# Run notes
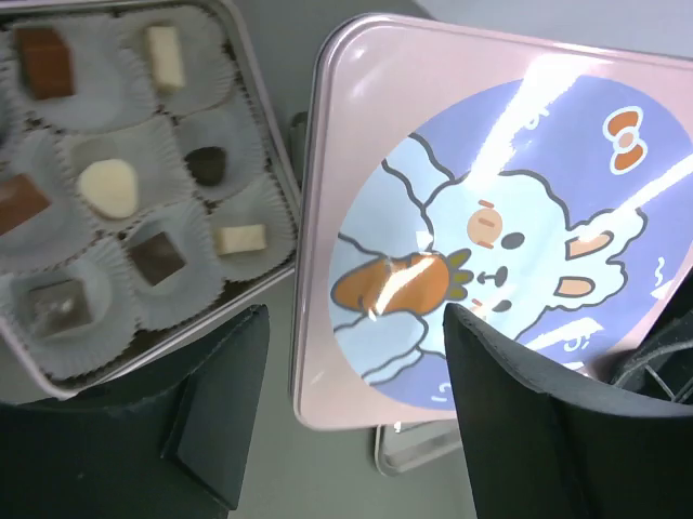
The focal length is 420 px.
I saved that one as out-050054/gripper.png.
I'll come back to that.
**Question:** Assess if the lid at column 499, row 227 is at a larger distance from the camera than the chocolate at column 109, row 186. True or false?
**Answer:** False

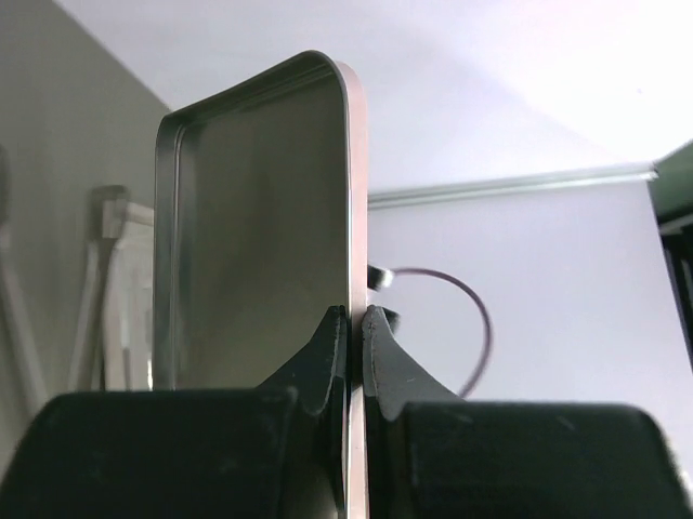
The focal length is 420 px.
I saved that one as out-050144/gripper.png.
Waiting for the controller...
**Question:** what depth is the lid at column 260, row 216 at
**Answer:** 0.182 meters

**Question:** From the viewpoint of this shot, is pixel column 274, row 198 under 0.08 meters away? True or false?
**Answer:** False

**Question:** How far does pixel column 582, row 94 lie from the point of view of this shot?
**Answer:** 0.655 meters

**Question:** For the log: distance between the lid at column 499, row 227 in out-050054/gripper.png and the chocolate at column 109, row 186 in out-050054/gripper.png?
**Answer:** 0.219 meters

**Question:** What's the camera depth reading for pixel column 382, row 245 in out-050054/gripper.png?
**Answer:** 0.159 meters

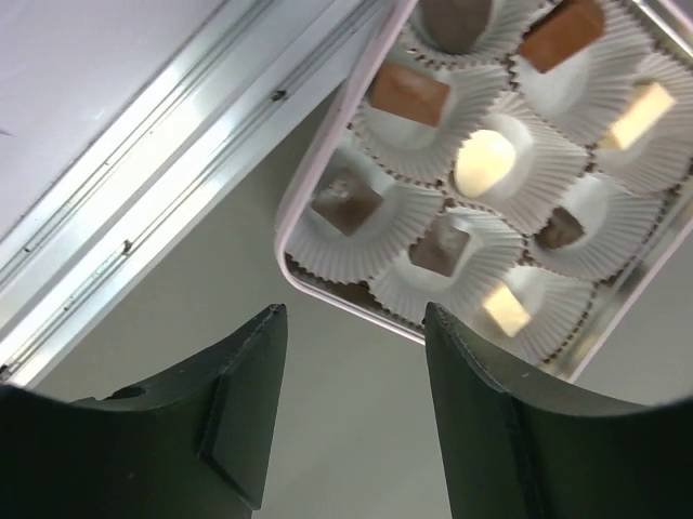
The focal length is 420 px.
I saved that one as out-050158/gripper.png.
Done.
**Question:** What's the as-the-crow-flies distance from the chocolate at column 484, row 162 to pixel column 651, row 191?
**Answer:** 0.102 meters

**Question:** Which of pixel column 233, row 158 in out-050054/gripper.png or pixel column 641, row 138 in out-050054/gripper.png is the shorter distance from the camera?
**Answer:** Pixel column 641, row 138 in out-050054/gripper.png

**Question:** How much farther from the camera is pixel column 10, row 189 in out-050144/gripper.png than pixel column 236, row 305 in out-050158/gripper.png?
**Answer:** 0.073 meters

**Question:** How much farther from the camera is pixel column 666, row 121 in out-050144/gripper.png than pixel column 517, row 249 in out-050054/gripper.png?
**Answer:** 0.594 meters

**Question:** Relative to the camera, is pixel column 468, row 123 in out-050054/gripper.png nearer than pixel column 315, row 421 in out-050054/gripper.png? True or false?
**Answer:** True

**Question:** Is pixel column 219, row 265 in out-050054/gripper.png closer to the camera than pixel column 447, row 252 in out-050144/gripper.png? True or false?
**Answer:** True

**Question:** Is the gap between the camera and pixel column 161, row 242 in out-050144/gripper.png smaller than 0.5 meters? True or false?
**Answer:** True

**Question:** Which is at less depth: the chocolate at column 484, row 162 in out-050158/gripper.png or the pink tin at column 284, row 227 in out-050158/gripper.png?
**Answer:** The pink tin

